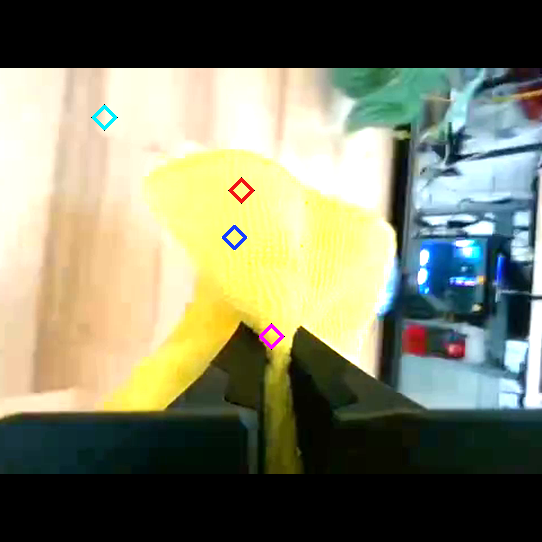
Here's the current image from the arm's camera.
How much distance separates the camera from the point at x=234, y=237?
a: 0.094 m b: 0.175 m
a: 0.094 m
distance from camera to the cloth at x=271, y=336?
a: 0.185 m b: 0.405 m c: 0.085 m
c: 0.085 m
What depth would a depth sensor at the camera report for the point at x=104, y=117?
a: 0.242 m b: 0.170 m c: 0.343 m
b: 0.170 m
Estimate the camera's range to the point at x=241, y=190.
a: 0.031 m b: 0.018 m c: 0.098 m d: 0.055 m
c: 0.098 m
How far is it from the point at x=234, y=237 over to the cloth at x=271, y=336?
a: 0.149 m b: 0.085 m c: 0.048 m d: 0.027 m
d: 0.027 m
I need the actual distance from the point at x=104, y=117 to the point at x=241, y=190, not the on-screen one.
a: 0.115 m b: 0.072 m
a: 0.115 m
